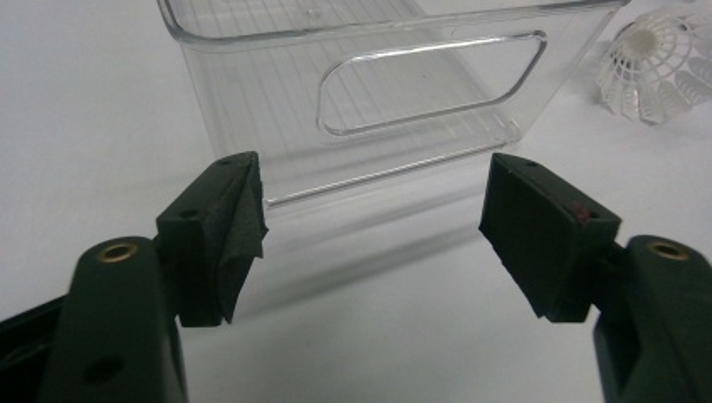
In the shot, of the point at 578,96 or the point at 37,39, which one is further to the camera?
the point at 578,96

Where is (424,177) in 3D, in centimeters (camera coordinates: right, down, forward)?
(3.3, -1.1, 17.1)

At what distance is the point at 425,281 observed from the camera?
5.62 inches

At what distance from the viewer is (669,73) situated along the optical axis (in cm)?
22.2

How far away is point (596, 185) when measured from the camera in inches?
7.26

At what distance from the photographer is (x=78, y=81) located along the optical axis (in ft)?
0.57

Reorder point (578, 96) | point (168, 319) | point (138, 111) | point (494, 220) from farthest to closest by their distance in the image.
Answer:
point (578, 96), point (138, 111), point (494, 220), point (168, 319)

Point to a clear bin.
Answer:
(370, 101)

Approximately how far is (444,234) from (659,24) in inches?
8.13

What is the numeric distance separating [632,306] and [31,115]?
0.22 meters

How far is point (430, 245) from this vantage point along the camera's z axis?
152mm

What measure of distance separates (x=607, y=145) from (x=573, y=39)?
0.10 m

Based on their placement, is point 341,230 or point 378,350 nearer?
point 378,350

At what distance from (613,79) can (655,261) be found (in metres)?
0.22

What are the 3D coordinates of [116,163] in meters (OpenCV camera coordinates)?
(-0.100, -0.016, 0.153)

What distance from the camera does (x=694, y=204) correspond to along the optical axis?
0.612ft

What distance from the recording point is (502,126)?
0.18 meters

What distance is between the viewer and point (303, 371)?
11.9cm
